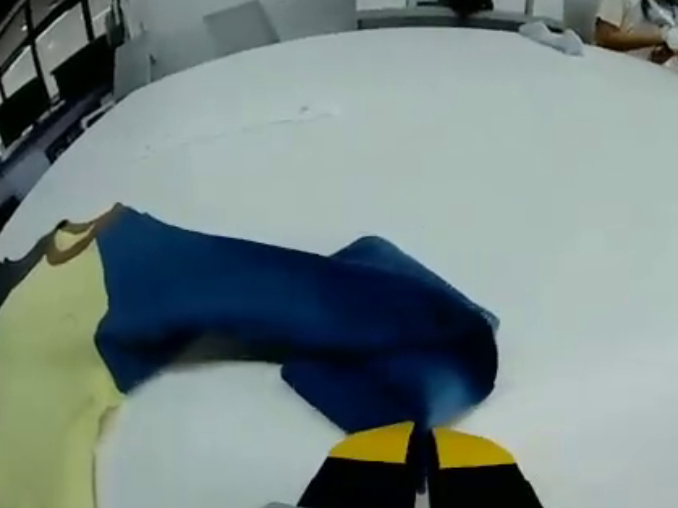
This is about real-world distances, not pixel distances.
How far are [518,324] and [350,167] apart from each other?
178mm

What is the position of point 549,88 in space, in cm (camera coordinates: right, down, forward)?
(27.9, -24.2, 36.9)

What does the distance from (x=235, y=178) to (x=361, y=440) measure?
0.829 feet

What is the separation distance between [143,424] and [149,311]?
0.064 m

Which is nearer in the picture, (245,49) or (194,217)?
(194,217)

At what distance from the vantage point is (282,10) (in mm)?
1988

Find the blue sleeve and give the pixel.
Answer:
(308, 319)

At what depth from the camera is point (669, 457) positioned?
3.02 inches

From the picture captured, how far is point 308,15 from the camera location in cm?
201.0

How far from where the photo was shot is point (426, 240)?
0.198 metres

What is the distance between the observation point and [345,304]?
0.157m

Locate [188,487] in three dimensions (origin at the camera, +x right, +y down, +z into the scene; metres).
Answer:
(-0.078, 0.104, 0.121)

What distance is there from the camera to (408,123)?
1.022ft

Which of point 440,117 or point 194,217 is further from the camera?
point 440,117

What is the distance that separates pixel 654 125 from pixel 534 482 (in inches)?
18.66

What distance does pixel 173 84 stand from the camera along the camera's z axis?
0.707 m

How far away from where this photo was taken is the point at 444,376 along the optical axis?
12.2cm

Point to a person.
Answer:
(646, 4)

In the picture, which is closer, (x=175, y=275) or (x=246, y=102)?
(x=175, y=275)
